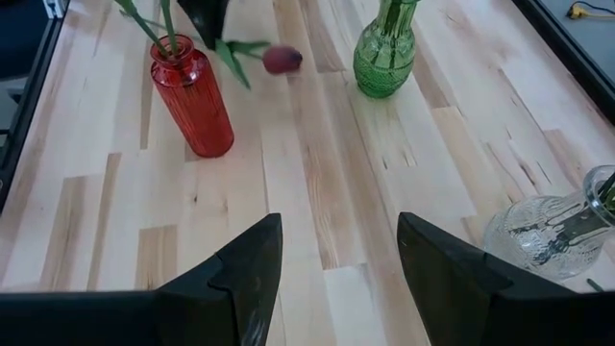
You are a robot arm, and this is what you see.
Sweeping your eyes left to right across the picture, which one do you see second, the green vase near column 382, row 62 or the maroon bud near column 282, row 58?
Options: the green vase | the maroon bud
the green vase
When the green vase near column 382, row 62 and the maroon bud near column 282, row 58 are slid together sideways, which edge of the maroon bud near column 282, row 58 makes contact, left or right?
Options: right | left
right
